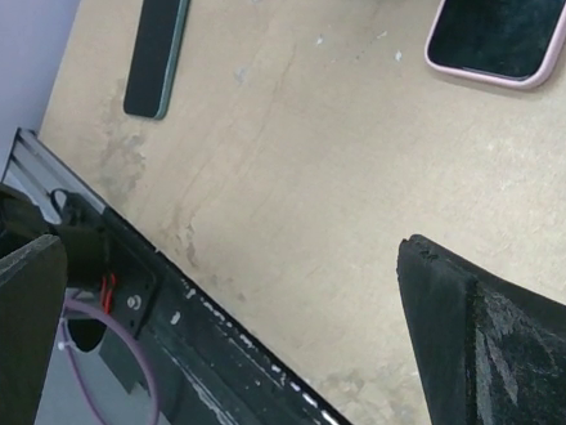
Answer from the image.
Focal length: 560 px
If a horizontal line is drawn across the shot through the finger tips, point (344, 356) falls below it.
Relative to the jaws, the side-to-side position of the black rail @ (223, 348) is 1.0 cm left.
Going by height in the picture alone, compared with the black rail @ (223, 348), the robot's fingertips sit higher.
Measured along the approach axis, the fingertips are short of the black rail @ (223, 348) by 10.1 cm.
